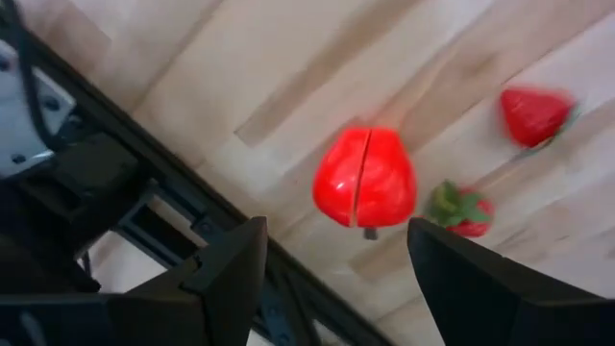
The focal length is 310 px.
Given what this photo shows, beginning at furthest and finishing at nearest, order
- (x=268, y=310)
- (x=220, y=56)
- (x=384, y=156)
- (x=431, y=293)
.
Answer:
(x=268, y=310) → (x=220, y=56) → (x=384, y=156) → (x=431, y=293)

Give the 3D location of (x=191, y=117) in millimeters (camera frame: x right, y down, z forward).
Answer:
(-80, -40, 210)

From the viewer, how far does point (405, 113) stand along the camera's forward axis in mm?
197

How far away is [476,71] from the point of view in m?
0.182

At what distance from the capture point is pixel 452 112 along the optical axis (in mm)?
194

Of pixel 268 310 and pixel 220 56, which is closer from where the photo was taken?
pixel 220 56

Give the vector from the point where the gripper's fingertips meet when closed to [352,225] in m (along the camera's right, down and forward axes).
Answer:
(0.014, 0.009, 0.067)

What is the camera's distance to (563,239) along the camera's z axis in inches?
9.12

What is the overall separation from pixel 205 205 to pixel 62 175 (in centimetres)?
8.3

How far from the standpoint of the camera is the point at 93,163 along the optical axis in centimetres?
17.2

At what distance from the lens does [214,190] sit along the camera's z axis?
23.4cm

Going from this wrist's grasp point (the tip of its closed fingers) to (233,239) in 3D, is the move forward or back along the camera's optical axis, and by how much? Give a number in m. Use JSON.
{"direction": "back", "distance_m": 0.024}

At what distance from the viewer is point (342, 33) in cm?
17.8

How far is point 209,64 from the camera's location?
0.193 meters

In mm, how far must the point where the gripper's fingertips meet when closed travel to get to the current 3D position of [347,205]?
60

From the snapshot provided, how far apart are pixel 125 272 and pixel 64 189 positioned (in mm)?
161

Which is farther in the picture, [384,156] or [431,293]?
[384,156]

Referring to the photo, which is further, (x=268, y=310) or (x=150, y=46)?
(x=268, y=310)

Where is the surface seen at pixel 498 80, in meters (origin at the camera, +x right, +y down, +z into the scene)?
(0.112, -0.057, 0.183)

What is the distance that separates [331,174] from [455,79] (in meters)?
0.095

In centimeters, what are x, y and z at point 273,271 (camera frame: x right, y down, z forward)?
(-2.7, 7.1, 23.3)

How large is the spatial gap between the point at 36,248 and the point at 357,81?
17.8 cm

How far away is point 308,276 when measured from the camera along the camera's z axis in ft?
0.862

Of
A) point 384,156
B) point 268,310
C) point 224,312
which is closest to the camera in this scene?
point 224,312

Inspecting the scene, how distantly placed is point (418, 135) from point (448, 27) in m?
0.064

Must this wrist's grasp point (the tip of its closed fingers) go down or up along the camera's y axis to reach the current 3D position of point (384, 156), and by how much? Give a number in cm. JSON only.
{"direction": "up", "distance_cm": 3.0}

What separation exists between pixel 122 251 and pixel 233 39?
8.28 inches
